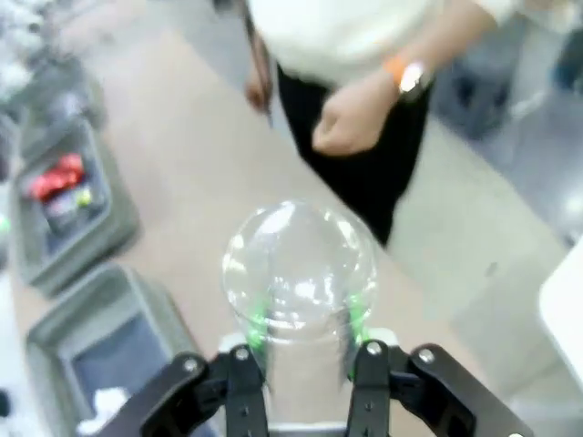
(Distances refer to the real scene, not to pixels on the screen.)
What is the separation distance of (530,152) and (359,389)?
2.019 m

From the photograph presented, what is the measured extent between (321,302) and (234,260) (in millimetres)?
31

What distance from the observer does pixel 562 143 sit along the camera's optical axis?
1492 mm

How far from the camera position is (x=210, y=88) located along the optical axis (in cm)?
65.7

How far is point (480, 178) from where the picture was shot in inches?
57.95

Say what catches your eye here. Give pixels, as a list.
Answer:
- clear plastic cup [300, 274]

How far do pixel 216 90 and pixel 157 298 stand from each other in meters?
0.455

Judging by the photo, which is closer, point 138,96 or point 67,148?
point 67,148

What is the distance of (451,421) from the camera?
77 mm

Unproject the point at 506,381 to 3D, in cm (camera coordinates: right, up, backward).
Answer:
(85.2, -61.1, -100.9)

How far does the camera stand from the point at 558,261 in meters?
1.192

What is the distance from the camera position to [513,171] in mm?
1468

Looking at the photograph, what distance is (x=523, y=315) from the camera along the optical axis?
1.118 m

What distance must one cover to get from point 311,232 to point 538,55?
8.613 feet

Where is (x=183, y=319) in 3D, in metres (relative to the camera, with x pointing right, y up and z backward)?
(-0.139, -0.122, -0.415)

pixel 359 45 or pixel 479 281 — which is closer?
pixel 359 45

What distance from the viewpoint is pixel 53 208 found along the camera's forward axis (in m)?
0.486

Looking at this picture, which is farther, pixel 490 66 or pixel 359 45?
pixel 490 66
